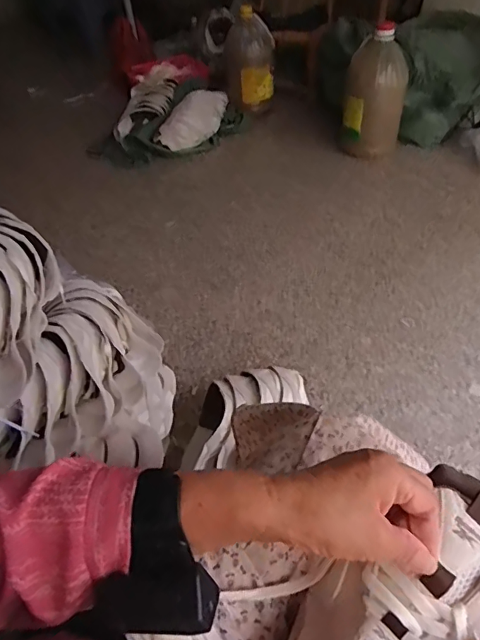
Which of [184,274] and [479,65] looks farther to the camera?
[479,65]

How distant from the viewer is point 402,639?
11.86 inches

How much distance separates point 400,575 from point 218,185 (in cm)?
142.1

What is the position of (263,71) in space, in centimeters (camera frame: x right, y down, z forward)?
(8.7, -94.2, 175.9)

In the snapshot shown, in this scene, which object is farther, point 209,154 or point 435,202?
point 209,154

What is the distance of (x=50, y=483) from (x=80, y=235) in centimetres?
118.3

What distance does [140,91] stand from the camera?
1.781 meters

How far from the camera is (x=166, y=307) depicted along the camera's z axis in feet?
3.865

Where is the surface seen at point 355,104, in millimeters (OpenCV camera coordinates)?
(387, -720, 1555)

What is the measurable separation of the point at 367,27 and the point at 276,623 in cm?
188.5

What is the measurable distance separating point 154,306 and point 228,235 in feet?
1.209

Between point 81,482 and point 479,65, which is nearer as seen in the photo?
point 81,482

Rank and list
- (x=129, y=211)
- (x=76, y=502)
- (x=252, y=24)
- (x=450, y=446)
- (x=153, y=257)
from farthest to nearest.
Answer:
(x=252, y=24)
(x=129, y=211)
(x=153, y=257)
(x=450, y=446)
(x=76, y=502)

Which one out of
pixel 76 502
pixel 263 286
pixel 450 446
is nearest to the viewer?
pixel 76 502

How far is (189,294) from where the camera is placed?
47.86 inches

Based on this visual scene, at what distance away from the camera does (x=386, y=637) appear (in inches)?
11.95

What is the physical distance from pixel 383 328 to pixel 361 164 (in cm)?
75.8

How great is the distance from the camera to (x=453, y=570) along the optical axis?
1.018 feet

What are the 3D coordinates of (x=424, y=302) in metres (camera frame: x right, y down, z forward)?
(0.447, -0.044, 1.127)

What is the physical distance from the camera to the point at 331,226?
1.373 metres

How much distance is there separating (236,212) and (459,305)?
2.399 feet

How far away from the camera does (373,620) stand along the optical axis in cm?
31.1

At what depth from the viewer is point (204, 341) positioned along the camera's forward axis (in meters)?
1.091
